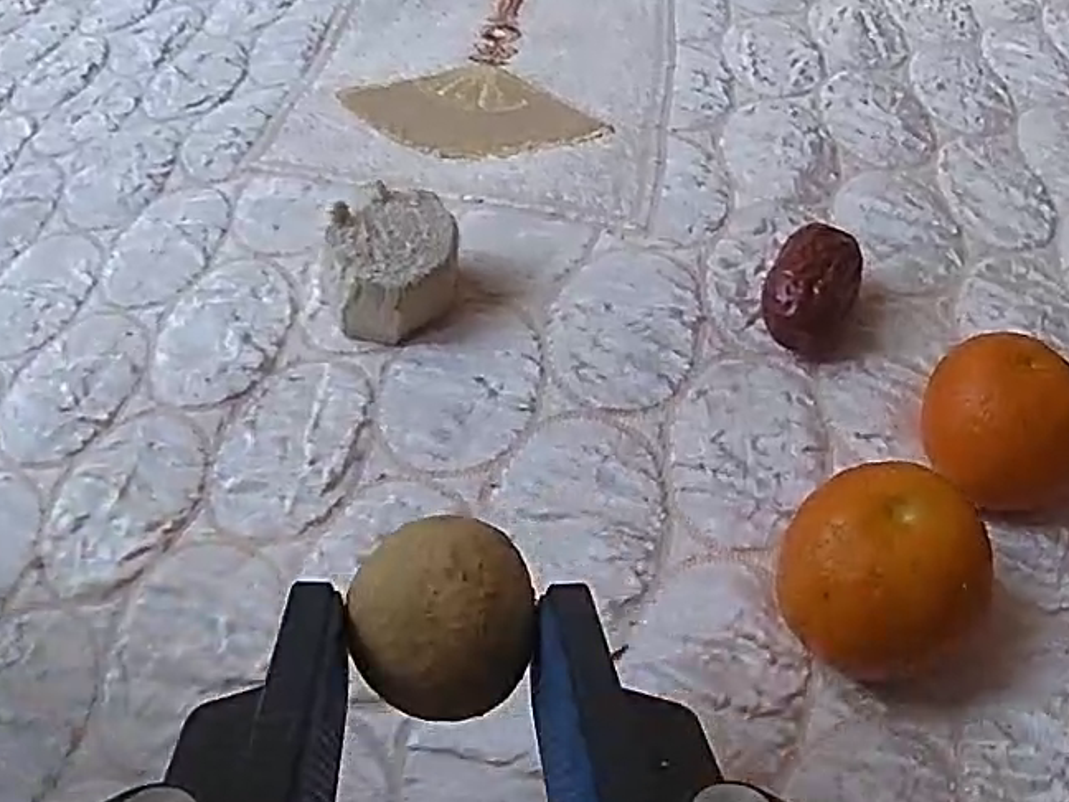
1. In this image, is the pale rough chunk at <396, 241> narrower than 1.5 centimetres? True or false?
false
